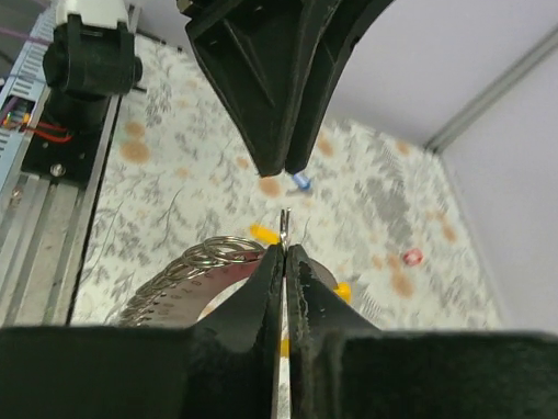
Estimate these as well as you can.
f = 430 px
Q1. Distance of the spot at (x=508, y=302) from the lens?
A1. Estimated at 31.3 in.

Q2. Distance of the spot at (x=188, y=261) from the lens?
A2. Estimated at 6.1 in.

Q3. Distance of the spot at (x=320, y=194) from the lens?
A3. Estimated at 27.8 in.

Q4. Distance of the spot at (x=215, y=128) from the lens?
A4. Estimated at 26.2 in.

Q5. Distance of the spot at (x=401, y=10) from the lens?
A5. Estimated at 30.1 in.

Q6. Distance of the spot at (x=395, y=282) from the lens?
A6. Estimated at 26.8 in.

